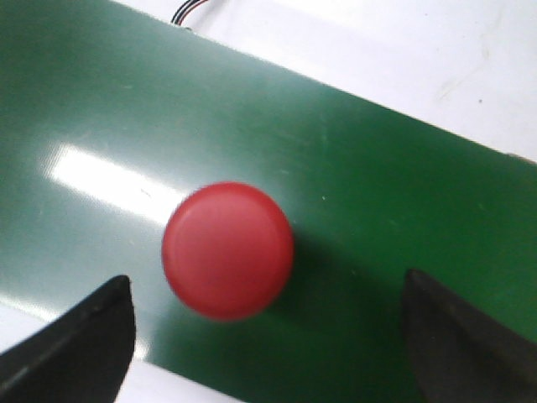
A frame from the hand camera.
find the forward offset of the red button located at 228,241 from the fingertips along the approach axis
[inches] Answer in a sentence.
Along the tool axis, the red button located at 228,241 sits beyond the tool tip by 0.4in.
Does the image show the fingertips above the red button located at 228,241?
No.
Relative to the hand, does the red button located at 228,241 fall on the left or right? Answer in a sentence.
Horizontally, the red button located at 228,241 is offset from the gripper to the left.
